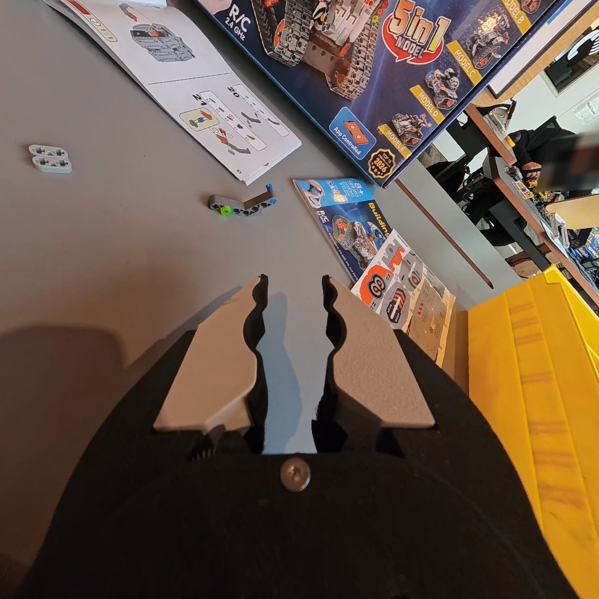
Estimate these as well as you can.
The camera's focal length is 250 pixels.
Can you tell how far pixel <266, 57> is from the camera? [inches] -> 10.6in
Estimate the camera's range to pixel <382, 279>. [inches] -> 10.6in
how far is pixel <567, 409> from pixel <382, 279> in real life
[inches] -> 6.9in
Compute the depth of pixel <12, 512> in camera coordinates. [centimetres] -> 8.9cm
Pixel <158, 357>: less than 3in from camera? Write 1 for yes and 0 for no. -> 0
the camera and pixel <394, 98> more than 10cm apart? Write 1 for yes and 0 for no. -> 1
